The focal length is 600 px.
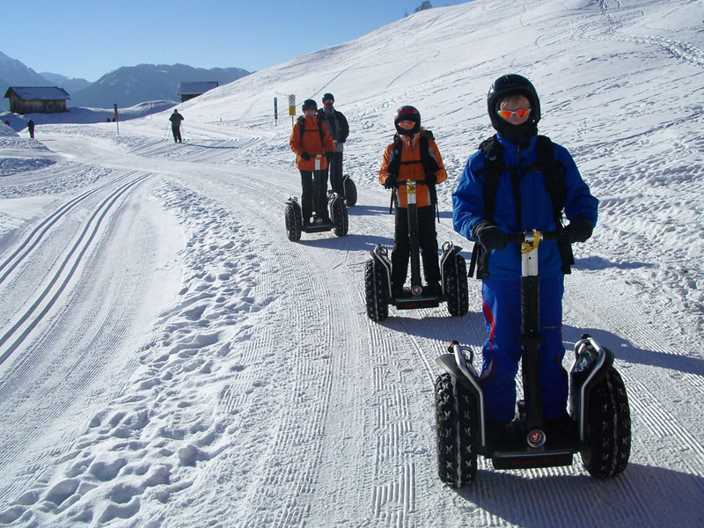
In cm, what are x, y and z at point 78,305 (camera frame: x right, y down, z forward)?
(-330, 51, 730)

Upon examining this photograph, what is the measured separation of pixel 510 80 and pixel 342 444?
2448 millimetres

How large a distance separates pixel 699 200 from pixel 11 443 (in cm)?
885

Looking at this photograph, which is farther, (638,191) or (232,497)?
(638,191)

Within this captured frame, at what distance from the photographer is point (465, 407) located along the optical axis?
10.4 ft

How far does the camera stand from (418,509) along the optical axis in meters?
3.19

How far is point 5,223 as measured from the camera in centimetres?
1225

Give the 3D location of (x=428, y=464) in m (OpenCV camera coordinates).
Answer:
(0.46, 1.21, 3.59)

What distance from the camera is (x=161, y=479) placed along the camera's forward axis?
3590 mm

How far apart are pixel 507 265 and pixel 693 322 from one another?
10.4 ft

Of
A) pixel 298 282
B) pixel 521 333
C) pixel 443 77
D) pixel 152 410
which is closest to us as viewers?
pixel 521 333

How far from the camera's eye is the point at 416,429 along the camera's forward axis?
399 centimetres

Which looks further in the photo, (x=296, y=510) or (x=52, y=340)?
(x=52, y=340)

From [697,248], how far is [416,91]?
1059 inches

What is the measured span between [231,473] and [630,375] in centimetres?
305

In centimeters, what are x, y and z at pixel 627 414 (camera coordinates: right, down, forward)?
(145, 79, 310)

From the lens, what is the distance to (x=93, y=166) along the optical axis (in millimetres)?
23861

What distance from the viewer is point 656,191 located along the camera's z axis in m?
9.53

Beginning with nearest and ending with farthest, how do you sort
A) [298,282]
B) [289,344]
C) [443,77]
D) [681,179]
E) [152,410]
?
[152,410] < [289,344] < [298,282] < [681,179] < [443,77]

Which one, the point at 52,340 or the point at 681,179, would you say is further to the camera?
the point at 681,179

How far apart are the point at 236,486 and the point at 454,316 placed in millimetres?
3178

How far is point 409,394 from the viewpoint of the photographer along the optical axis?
4.48 meters

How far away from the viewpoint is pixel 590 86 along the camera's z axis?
71.4ft
